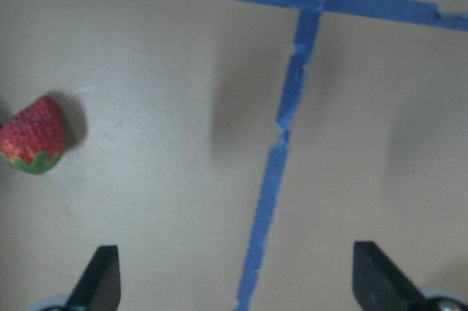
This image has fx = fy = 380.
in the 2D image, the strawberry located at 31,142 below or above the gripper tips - above
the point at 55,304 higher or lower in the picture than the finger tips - lower
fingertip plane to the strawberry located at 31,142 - 26 mm
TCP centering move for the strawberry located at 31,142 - 95 mm to the left; 42 mm up
